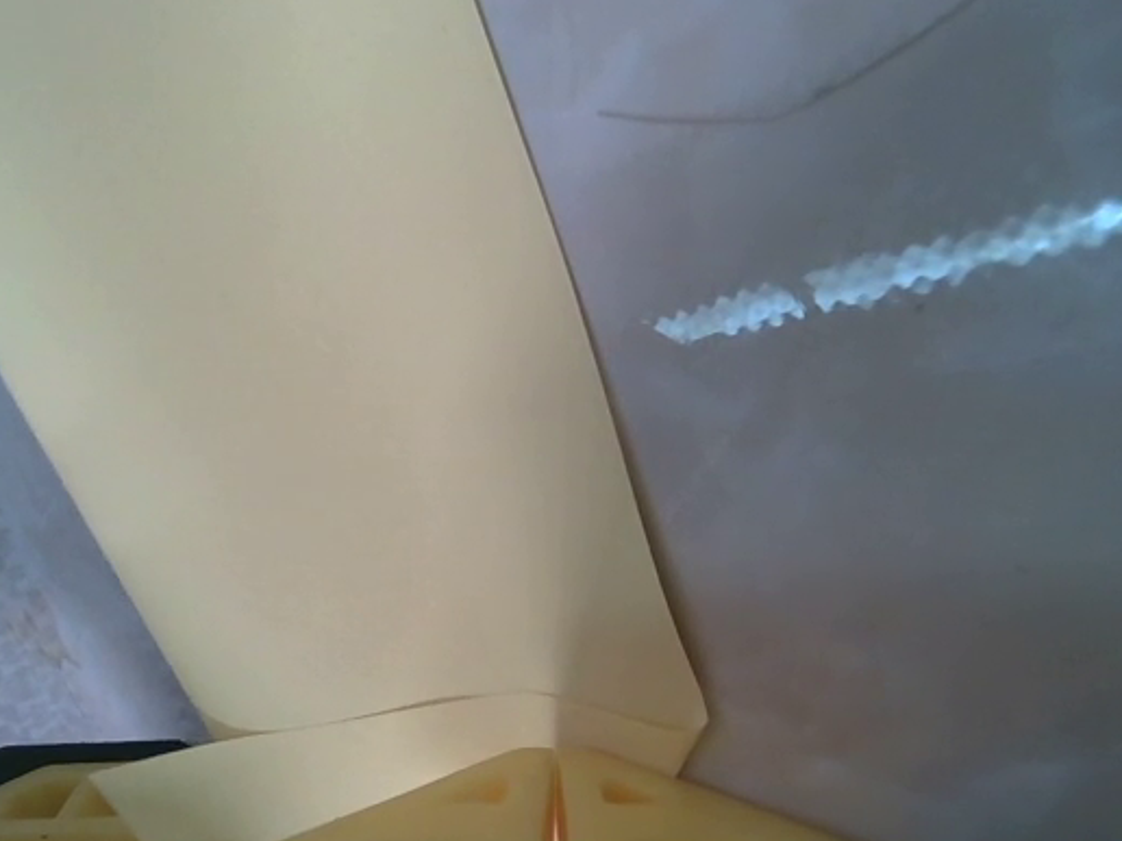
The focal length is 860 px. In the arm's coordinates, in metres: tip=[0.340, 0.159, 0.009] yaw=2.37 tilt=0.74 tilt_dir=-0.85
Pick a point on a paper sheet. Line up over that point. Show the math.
Paper sheet: at (214, 179)
Spot straight below the gripper: (560, 788)
Error right in the image ~ -0.047 m
Error up in the image ~ 0.062 m
Image right, in the arm's axes = (cos(yaw), sin(yaw)) = (cos(2.37), sin(2.37)) = (-0.717, 0.697)
Image up, in the arm's axes = (-sin(yaw), cos(yaw)) = (-0.697, -0.717)
Move = error right * image right + error up * image up = -0.047 * (-0.717, 0.697) + 0.062 * (-0.697, -0.717) = (-0.010, -0.077) m
Target = tip + move = (0.340, 0.159) + (-0.010, -0.077) = (0.330, 0.082) m
Length of the move = sqrt((-0.010)**2 + (-0.077)**2) = 0.078 m
Already lined up (within 0.02 m)? 0.078 >= 0.02, so no
